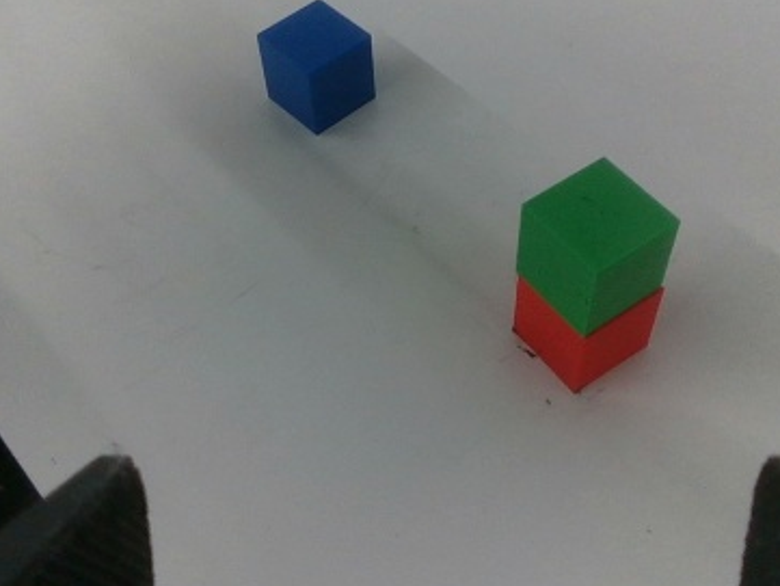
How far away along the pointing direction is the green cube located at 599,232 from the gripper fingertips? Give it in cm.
30.4
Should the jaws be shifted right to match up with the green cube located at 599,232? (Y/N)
Y
